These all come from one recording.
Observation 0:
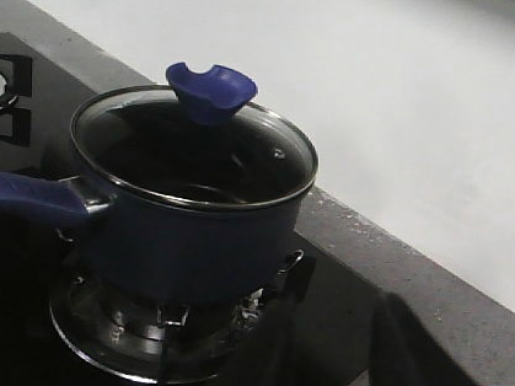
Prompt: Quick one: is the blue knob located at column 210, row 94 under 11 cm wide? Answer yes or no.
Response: yes

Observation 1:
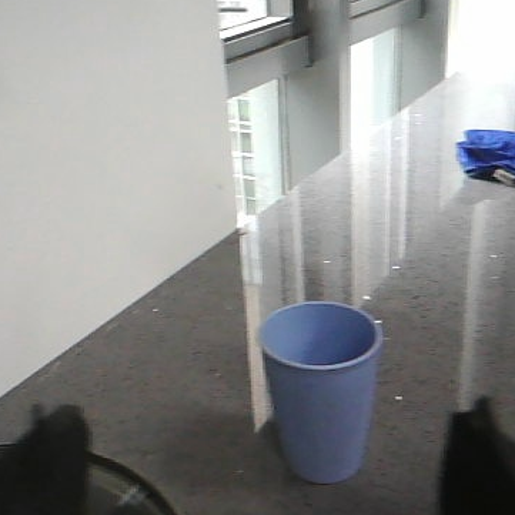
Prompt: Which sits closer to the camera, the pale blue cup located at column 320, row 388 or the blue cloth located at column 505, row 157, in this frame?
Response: pale blue cup

